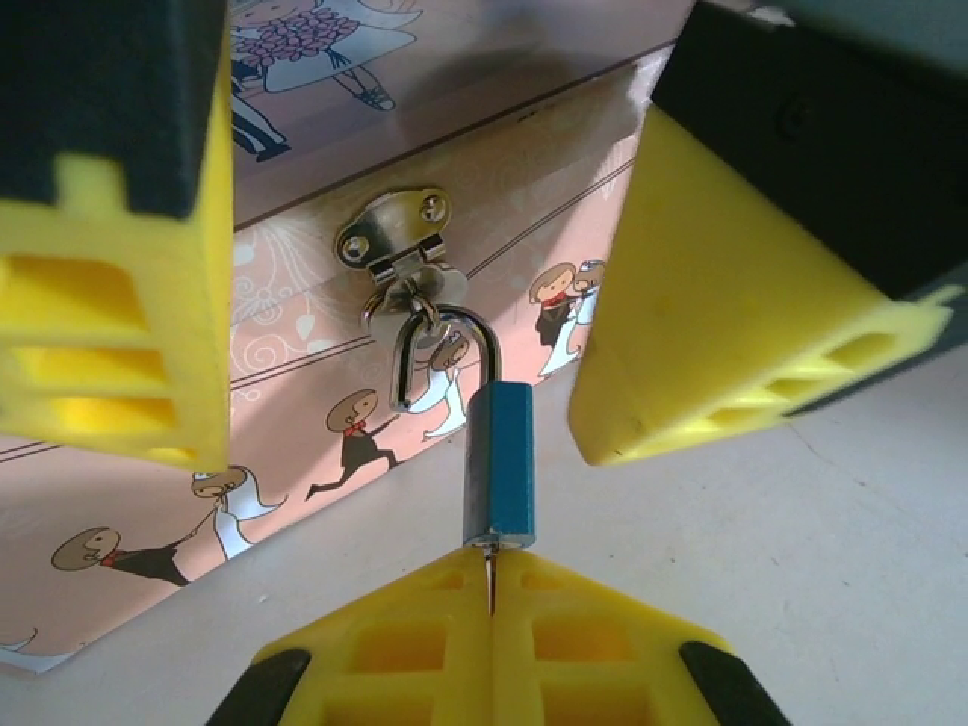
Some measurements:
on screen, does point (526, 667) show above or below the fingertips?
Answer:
below
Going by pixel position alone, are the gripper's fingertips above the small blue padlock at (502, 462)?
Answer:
no
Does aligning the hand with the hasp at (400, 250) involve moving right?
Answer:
no
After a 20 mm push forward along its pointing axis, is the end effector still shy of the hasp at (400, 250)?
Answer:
yes
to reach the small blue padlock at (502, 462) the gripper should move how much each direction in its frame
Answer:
right by 1 mm; up by 21 mm; forward by 3 mm
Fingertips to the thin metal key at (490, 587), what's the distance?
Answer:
about 17 mm
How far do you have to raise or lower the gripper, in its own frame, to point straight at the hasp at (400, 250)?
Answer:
up by 44 mm
